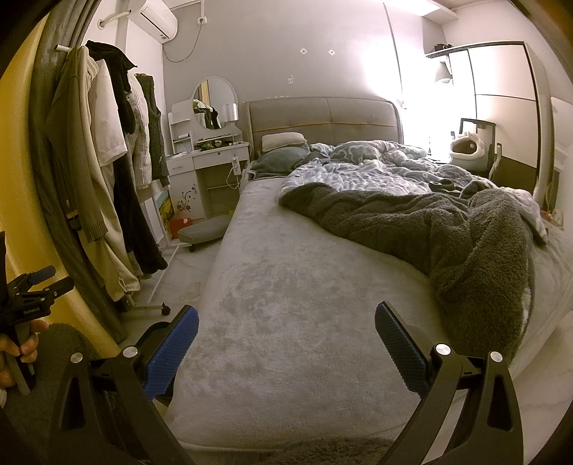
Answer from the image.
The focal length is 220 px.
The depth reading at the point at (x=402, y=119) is 1832 millimeters.
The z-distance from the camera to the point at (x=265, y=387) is 227 millimeters.
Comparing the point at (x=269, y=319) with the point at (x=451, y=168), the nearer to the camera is the point at (x=269, y=319).
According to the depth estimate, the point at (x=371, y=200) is 572 millimeters from the camera.
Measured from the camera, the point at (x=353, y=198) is 573 millimeters away.
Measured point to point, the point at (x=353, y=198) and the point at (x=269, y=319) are 398 millimeters apart.
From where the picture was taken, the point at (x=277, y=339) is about 294 millimeters away.
